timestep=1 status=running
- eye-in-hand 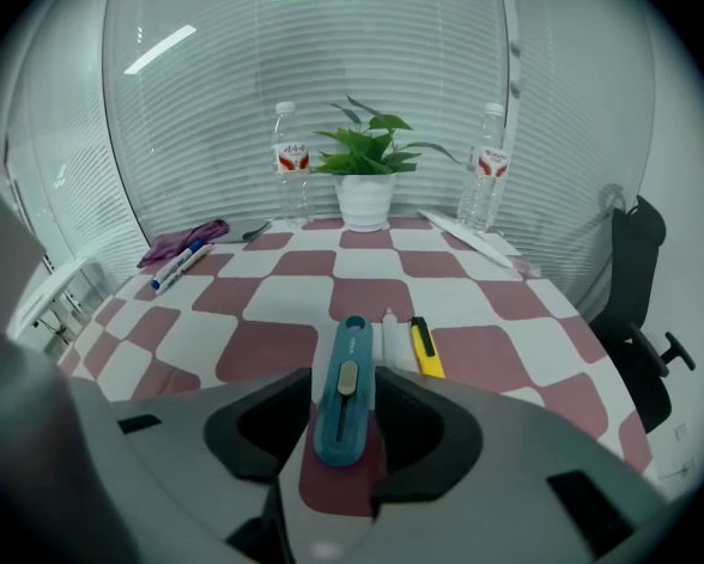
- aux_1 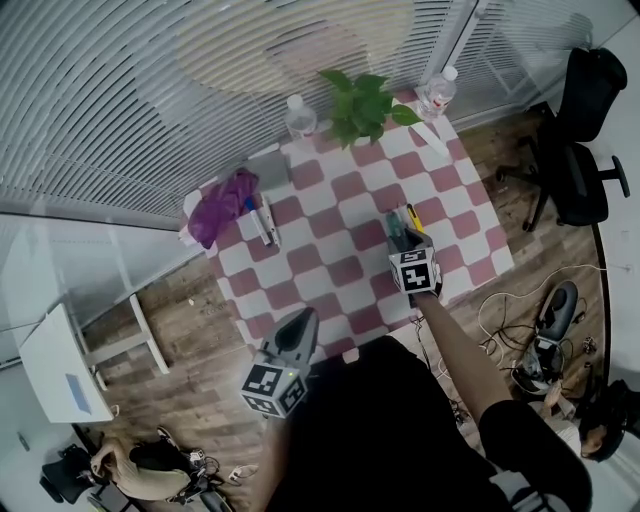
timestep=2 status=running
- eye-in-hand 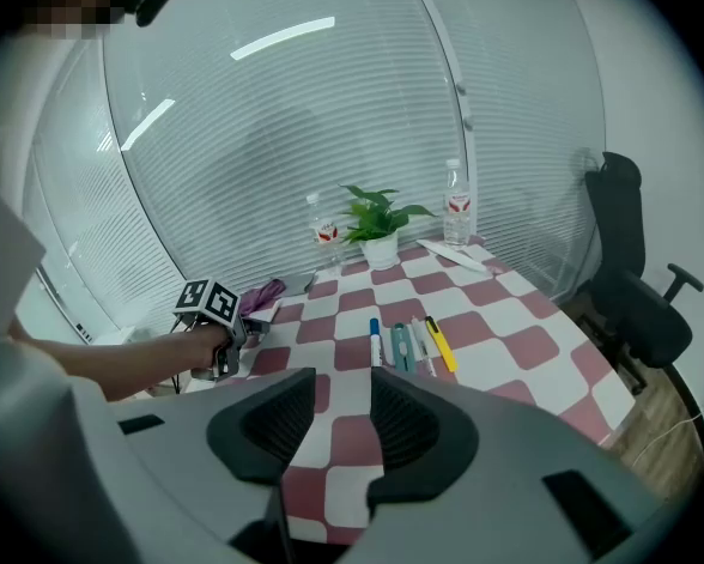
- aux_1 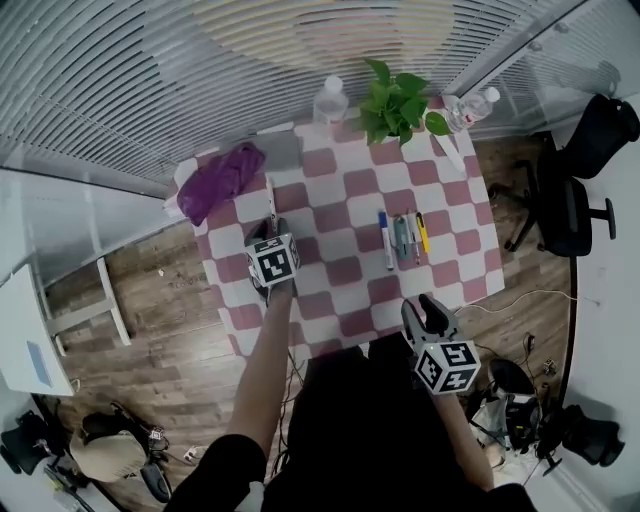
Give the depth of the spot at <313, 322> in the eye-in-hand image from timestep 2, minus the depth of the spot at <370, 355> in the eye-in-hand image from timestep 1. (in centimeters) 26.1 cm
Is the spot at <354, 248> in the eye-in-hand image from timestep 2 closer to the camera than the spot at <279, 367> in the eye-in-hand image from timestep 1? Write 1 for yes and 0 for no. 0
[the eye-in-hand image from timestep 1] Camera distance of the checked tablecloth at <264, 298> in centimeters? 19.1 cm
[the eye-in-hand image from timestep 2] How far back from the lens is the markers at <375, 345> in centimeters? 28.2 cm
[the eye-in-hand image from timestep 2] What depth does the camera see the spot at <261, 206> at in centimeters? 49.4 cm
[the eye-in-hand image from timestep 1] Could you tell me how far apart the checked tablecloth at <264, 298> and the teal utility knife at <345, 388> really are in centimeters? 13.8 cm
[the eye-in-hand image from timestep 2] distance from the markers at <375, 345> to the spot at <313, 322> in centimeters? 16.3 cm
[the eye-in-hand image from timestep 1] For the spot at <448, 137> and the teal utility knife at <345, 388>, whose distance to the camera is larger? The spot at <448, 137>
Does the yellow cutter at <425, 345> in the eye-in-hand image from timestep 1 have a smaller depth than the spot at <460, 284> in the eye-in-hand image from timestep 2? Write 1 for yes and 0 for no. 1
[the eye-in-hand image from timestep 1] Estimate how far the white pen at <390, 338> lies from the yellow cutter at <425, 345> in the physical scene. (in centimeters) 2.9 cm
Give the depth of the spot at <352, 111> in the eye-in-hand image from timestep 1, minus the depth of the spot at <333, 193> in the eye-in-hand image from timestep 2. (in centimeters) -23.5 cm
